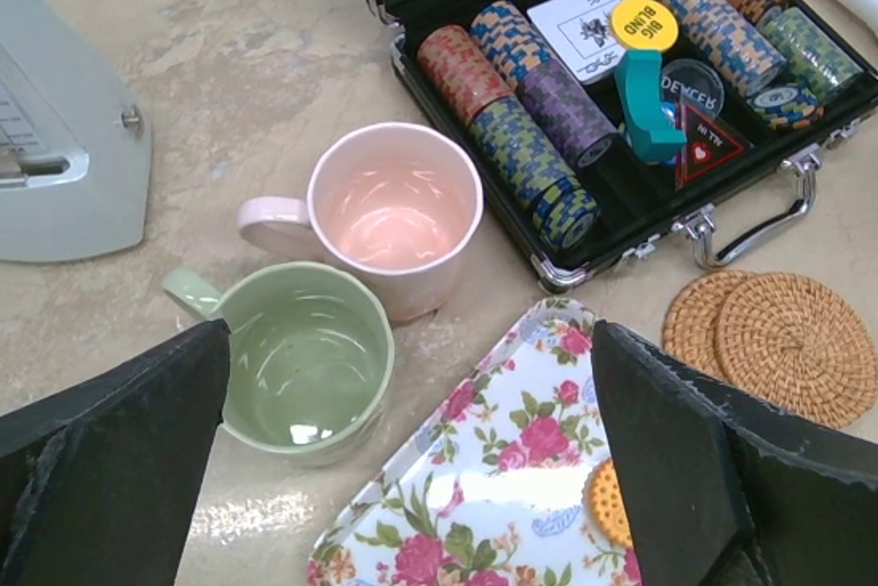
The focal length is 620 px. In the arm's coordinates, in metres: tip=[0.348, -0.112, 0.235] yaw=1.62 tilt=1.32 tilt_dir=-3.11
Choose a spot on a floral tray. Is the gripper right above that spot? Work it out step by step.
Floral tray: pixel (470, 522)
Spot straight below the gripper: (406, 455)
Gap right in the picture ≈ 0.034 m
Gap up in the picture ≈ -0.033 m
Picture right, in the arm's axes = (cos(yaw), sin(yaw)) = (cos(1.62), sin(1.62)) = (-0.049, 0.999)
Picture up, in the arm's axes = (-sin(yaw), cos(yaw)) = (-0.999, -0.049)
Move = gap right × picture right + gap up × picture up = 0.034 × (-0.049, 0.999) + (-0.033) × (-0.999, -0.049) = (0.031, 0.036) m
Target = tip + move = (0.348, -0.112) + (0.031, 0.036) = (0.379, -0.076) m
Distance to move = √(0.031² + 0.036²) = 0.048 m
Lined up (within 0.02 m)? 0.048 ≥ 0.02, so no
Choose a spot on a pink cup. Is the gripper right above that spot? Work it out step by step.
Pink cup: pixel (388, 211)
Spot straight below the gripper: (406, 455)
Gap right in the picture ≈ -0.014 m
Gap up in the picture ≈ 0.146 m
Picture right, in the arm's axes = (cos(yaw), sin(yaw)) = (cos(1.62), sin(1.62)) = (-0.049, 0.999)
Picture up, in the arm's axes = (-sin(yaw), cos(yaw)) = (-0.999, -0.049)
Move = gap right × picture right + gap up × picture up = -0.014 × (-0.049, 0.999) + 0.146 × (-0.999, -0.049) = (-0.145, -0.021) m
Target = tip + move = (0.348, -0.112) + (-0.145, -0.021) = (0.203, -0.133) m
Distance to move = √((-0.145)² + (-0.021)²) = 0.147 m
Lined up (within 0.02 m)? 0.147 ≥ 0.02, so no
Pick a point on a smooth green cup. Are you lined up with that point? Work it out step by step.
Smooth green cup: pixel (310, 331)
Spot straight below the gripper: (406, 455)
Gap right in the picture ≈ -0.056 m
Gap up in the picture ≈ 0.067 m
Picture right, in the arm's axes = (cos(yaw), sin(yaw)) = (cos(1.62), sin(1.62)) = (-0.049, 0.999)
Picture up, in the arm's axes = (-sin(yaw), cos(yaw)) = (-0.999, -0.049)
Move = gap right × picture right + gap up × picture up = -0.056 × (-0.049, 0.999) + 0.067 × (-0.999, -0.049) = (-0.064, -0.059) m
Target = tip + move = (0.348, -0.112) + (-0.064, -0.059) = (0.284, -0.171) m
Distance to move = √((-0.064)² + (-0.059)²) = 0.087 m
Lined up (within 0.02 m)? 0.087 ≥ 0.02, so no
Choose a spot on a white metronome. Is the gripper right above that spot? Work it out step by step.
White metronome: pixel (37, 139)
Spot straight below the gripper: (406, 455)
Gap right in the picture ≈ -0.191 m
Gap up in the picture ≈ 0.142 m
Picture right, in the arm's axes = (cos(yaw), sin(yaw)) = (cos(1.62), sin(1.62)) = (-0.049, 0.999)
Picture up, in the arm's axes = (-sin(yaw), cos(yaw)) = (-0.999, -0.049)
Move = gap right × picture right + gap up × picture up = -0.191 × (-0.049, 0.999) + 0.142 × (-0.999, -0.049) = (-0.132, -0.198) m
Target = tip + move = (0.348, -0.112) + (-0.132, -0.198) = (0.216, -0.310) m
Distance to move = √((-0.132)² + (-0.198)²) = 0.238 m
Lined up (within 0.02 m)? 0.238 ≥ 0.02, so no
